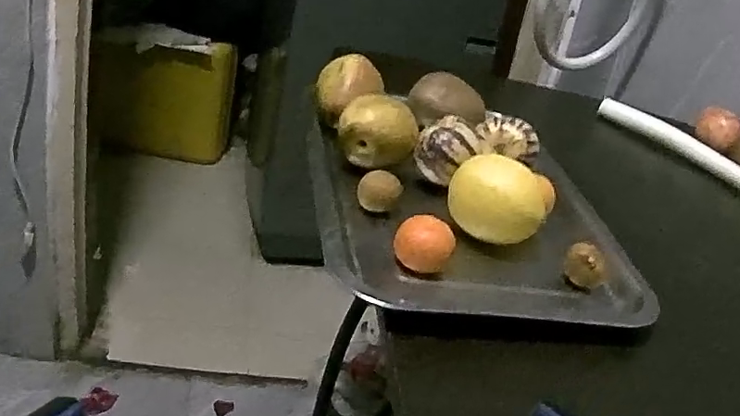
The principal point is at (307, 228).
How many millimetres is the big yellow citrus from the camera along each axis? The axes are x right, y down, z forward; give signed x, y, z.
109, -23, 404

